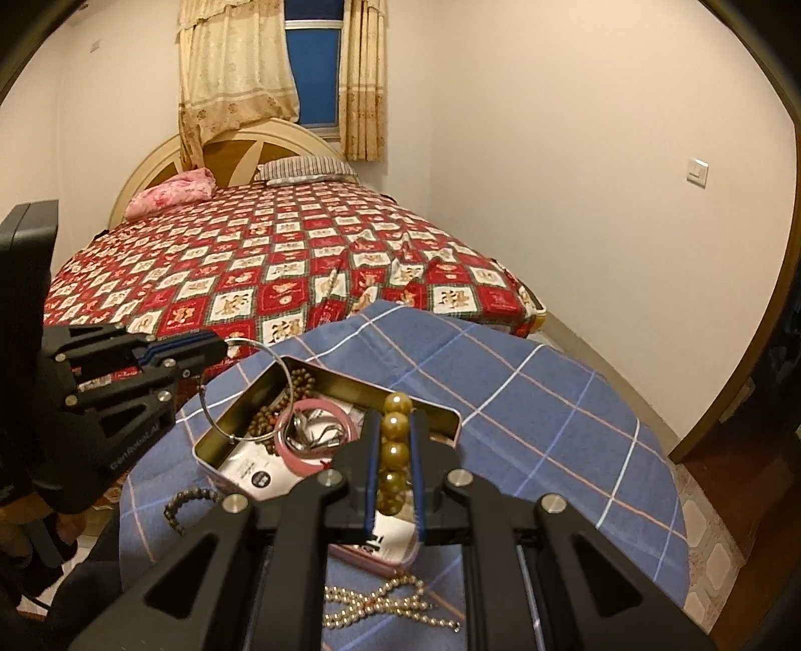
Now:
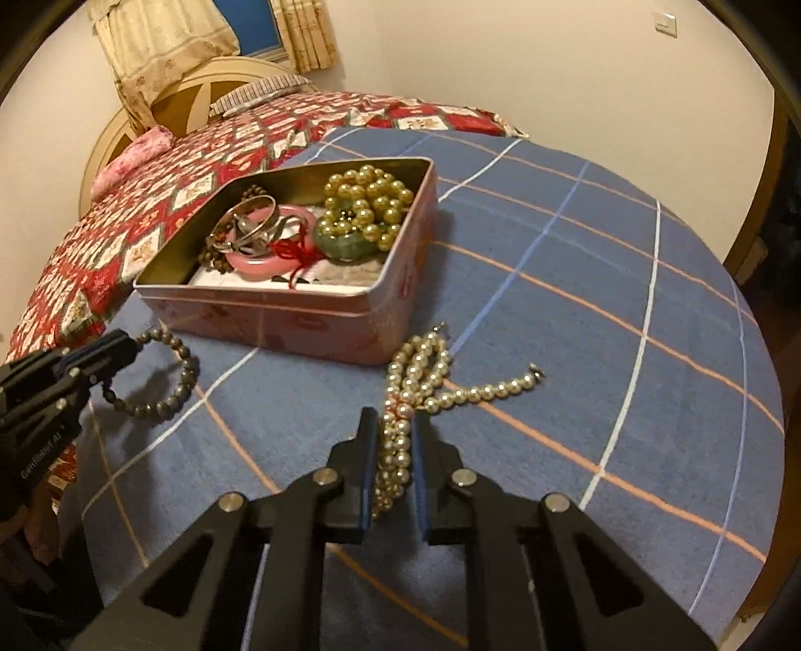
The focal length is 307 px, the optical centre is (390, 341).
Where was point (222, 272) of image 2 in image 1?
[268, 450]
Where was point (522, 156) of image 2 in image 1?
[534, 374]
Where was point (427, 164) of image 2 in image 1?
[457, 419]
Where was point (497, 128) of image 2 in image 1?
[520, 307]
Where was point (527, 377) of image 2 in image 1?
hidden
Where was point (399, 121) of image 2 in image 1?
[434, 290]
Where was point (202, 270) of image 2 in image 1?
[250, 439]
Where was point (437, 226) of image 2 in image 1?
hidden
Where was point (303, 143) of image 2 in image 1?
[343, 293]
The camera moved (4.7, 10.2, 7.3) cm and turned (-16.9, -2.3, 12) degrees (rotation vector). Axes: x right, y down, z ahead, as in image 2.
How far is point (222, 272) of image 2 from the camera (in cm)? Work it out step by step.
Same point in image 1: (268, 450)
Lens distortion: too large to triangulate
Estimated depth ≈ 22.0 cm
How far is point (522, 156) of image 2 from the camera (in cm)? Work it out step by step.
Same point in image 1: (534, 374)
Lens distortion: too large to triangulate
Estimated depth ≈ 27.5 cm
